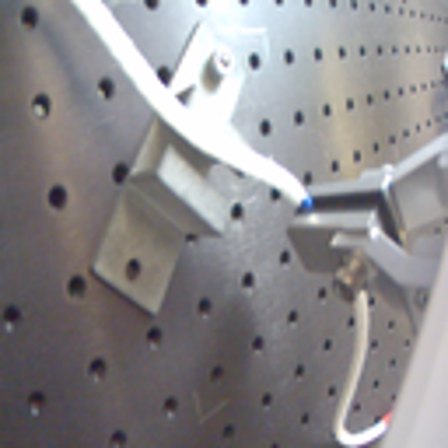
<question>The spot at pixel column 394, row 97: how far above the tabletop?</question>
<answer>0.000 m</answer>
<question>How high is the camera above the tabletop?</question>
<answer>0.130 m</answer>
